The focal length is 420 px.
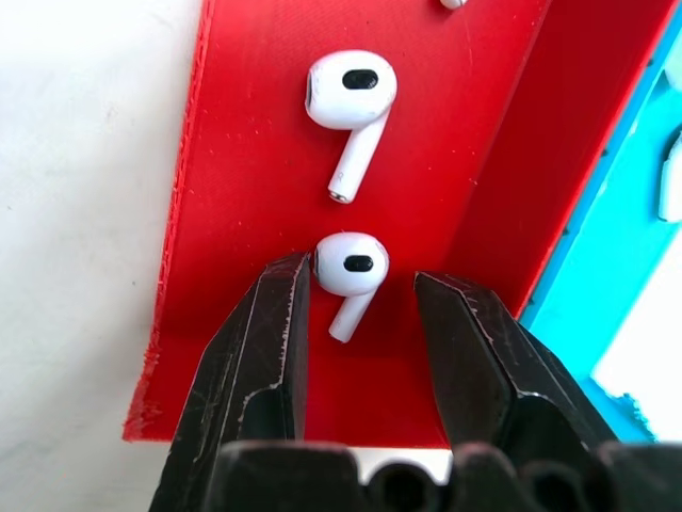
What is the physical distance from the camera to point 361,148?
3.47 inches

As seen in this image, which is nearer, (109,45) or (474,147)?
(109,45)

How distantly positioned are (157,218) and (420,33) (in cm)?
6.9

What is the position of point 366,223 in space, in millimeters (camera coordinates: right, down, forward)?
(7, -8, 102)

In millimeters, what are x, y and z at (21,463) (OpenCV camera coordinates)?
(-81, 54, 108)

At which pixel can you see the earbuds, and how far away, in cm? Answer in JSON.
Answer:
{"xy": [350, 266], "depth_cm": 9.5}

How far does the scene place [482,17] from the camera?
3.50 inches

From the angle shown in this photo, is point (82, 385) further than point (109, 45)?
Yes

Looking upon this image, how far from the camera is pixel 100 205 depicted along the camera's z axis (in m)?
0.089

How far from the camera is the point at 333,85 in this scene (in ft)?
0.257

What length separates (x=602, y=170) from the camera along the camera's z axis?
77 mm

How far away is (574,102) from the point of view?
0.266 ft

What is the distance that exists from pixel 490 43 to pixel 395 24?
0.072ft

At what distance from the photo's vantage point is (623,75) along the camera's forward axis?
7.2 cm

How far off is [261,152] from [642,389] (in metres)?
0.170

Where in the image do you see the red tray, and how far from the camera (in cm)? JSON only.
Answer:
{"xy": [257, 191], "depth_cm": 9.3}

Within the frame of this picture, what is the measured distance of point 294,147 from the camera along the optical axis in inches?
3.59

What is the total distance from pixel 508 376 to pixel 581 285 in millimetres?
85
